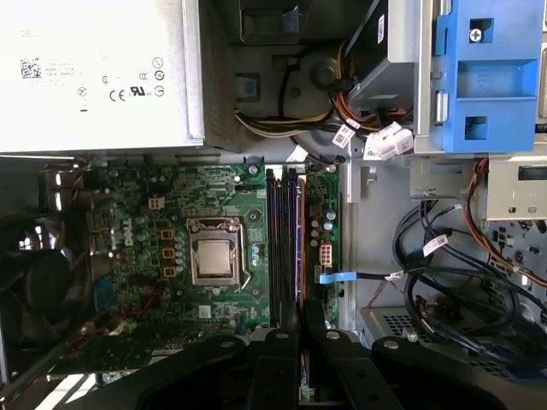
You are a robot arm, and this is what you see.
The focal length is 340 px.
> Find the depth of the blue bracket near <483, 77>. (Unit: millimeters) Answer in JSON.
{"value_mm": 158}
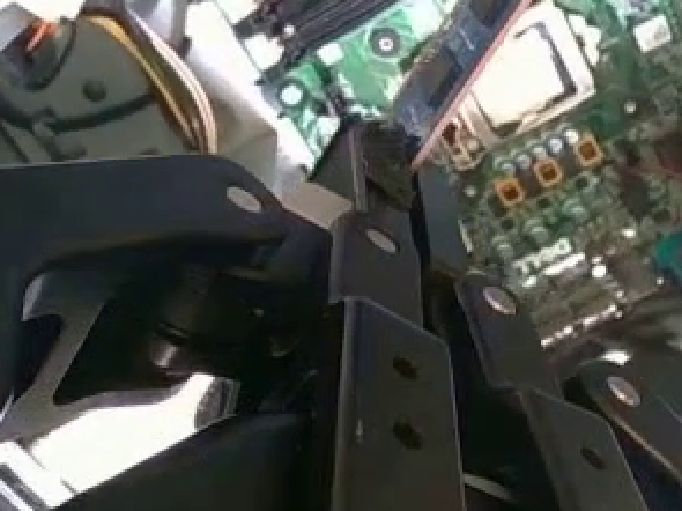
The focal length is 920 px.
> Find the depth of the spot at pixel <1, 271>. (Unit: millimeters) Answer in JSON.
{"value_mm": 80}
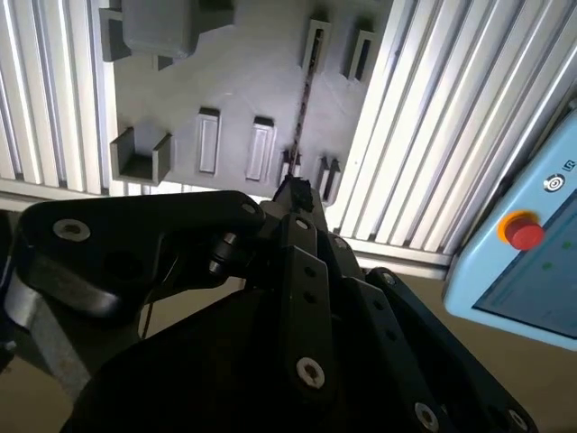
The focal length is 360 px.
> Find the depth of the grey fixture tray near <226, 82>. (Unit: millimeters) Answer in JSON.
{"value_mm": 289}
